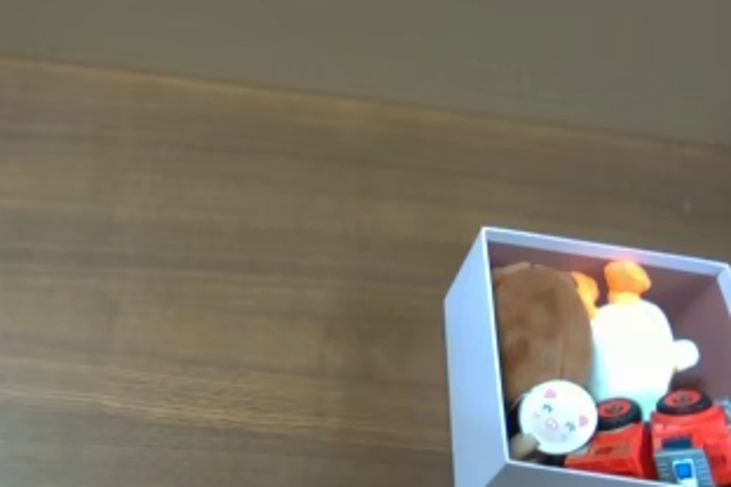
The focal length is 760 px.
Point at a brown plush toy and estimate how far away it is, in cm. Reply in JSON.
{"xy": [542, 314], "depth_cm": 51.4}
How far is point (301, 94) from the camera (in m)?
0.756
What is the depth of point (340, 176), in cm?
69.5
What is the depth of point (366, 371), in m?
0.581
